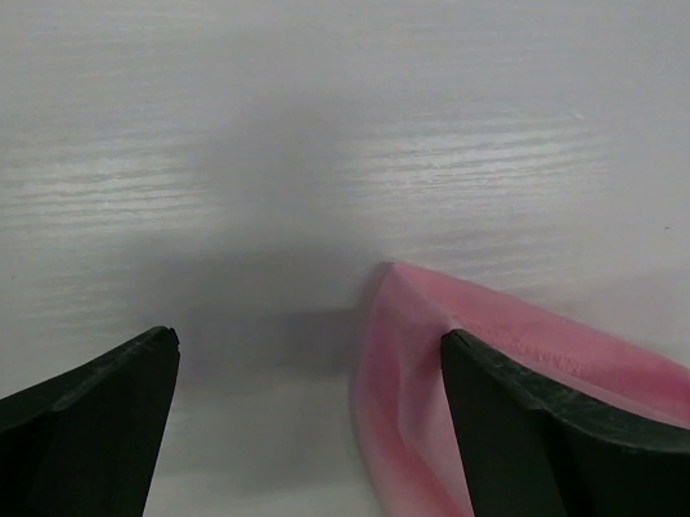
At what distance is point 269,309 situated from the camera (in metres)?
0.163

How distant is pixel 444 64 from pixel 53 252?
0.437ft

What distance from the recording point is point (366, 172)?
161 millimetres

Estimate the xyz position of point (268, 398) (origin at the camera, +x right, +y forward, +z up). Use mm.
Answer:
(-26, 167, -47)

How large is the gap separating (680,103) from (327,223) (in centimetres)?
12.8

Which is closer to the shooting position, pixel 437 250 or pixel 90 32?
pixel 90 32

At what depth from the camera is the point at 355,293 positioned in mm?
167

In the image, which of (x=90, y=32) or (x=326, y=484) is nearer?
(x=90, y=32)

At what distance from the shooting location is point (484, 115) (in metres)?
0.165

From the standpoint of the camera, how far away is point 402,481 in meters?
0.177

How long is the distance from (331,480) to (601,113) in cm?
15.7

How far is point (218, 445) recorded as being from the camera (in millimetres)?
167

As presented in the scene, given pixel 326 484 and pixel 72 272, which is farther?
pixel 326 484

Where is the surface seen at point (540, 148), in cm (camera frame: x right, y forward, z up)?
(6.5, 17.0, 3.6)

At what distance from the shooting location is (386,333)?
0.548 feet

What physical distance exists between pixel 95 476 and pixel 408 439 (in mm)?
105

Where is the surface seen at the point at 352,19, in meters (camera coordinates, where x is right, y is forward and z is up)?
(0.002, 0.153, 0.071)

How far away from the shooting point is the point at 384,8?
155 mm

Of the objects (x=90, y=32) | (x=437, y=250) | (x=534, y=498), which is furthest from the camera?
(x=437, y=250)

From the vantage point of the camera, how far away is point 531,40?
0.538 feet

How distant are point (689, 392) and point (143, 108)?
0.206 meters

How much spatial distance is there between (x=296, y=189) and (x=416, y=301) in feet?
0.171

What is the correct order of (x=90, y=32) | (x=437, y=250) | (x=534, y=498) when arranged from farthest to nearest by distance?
(x=437, y=250) → (x=90, y=32) → (x=534, y=498)
